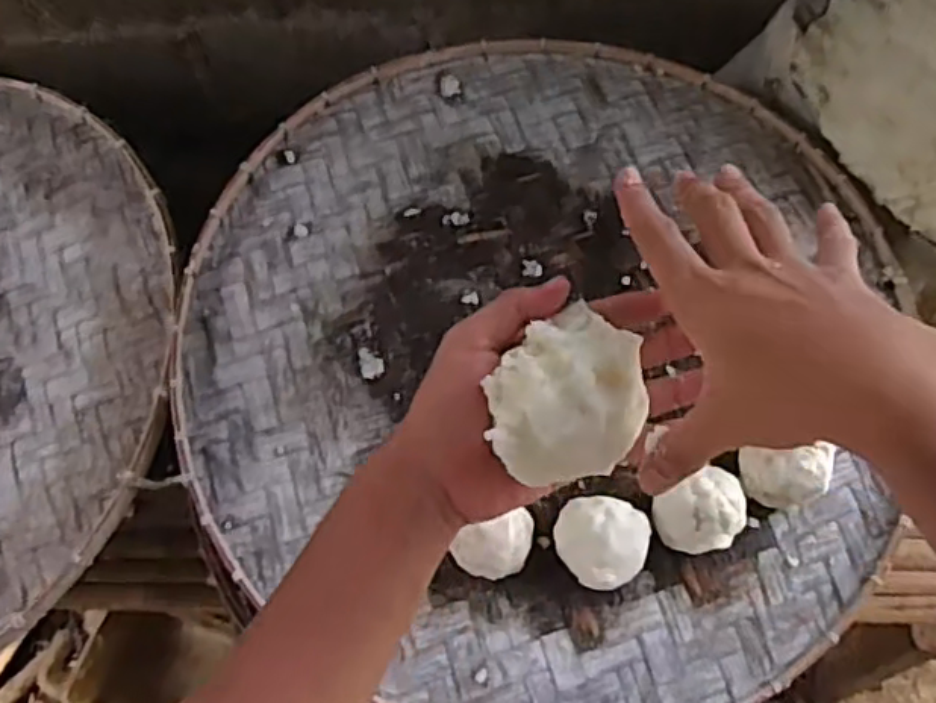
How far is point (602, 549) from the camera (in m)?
0.738
